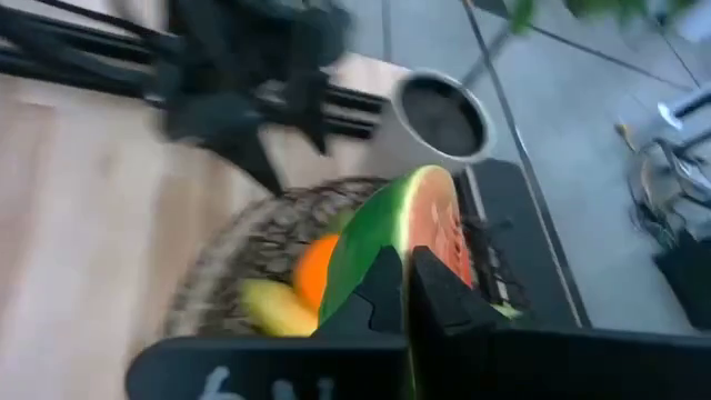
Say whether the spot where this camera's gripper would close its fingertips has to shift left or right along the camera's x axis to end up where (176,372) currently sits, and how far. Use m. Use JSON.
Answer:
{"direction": "left", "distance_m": 0.029}

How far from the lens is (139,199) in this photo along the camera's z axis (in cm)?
37.0

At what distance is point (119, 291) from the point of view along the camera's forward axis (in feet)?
1.072

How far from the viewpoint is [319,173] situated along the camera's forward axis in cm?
47.7

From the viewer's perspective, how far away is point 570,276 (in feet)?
5.934

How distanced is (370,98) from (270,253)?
0.940 feet

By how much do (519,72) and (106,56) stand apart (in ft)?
8.964

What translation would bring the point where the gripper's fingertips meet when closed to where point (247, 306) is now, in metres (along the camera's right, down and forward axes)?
(-0.104, 0.070, 0.194)

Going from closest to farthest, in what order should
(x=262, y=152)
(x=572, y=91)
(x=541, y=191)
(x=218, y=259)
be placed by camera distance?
1. (x=262, y=152)
2. (x=218, y=259)
3. (x=541, y=191)
4. (x=572, y=91)

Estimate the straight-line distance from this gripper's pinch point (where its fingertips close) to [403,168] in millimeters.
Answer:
331

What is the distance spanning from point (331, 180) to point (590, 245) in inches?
80.79

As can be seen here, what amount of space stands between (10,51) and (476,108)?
50.8 centimetres

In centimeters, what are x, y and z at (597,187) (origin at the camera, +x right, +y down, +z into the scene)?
(154.7, -9.2, 230.1)

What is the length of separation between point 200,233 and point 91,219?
99 millimetres

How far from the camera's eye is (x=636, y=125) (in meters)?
2.956

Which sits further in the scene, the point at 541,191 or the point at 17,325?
the point at 541,191

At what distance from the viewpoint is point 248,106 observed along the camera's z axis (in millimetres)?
253

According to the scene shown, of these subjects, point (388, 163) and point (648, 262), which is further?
point (648, 262)

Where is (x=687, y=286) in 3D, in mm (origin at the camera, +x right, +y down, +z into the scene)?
(2028, 520, 2190)

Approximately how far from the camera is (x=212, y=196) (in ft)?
1.327

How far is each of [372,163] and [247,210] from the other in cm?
17.2

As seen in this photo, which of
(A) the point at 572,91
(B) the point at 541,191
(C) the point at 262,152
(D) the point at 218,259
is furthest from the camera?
(A) the point at 572,91

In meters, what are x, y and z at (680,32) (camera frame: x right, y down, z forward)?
(3.685, -1.924, 4.070)

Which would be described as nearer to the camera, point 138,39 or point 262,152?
point 262,152

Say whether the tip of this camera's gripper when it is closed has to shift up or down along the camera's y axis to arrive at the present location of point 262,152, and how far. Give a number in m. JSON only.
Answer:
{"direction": "up", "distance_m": 0.057}

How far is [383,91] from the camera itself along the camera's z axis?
0.584 metres

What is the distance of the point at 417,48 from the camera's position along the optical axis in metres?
2.245
